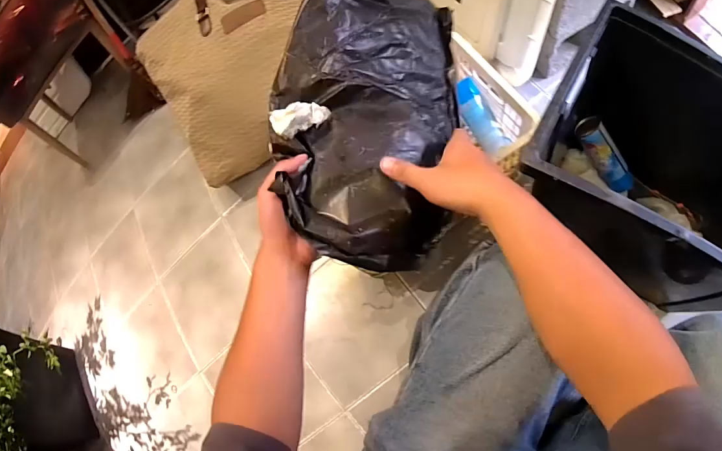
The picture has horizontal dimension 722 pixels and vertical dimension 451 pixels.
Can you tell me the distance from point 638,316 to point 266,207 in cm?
37.2

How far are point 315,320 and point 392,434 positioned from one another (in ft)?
1.934

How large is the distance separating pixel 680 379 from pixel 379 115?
16.38 inches

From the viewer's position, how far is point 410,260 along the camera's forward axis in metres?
0.443

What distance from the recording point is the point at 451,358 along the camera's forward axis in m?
0.358

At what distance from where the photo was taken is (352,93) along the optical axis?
457 millimetres

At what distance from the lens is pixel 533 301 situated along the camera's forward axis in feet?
0.965

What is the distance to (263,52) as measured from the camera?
840 millimetres

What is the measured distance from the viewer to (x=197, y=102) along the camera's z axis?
89.9 centimetres

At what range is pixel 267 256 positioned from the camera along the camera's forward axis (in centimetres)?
43.4

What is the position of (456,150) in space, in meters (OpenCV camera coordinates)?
(0.095, -0.076, 0.391)

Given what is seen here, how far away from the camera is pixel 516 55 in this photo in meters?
0.847

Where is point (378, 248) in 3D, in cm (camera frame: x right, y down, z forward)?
(1.8, 2.4, 42.4)

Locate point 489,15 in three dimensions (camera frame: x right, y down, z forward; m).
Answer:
(0.282, -0.507, 0.828)

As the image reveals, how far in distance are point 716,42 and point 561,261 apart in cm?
120.9

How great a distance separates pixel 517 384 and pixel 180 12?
1075mm

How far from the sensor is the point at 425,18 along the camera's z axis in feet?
1.707
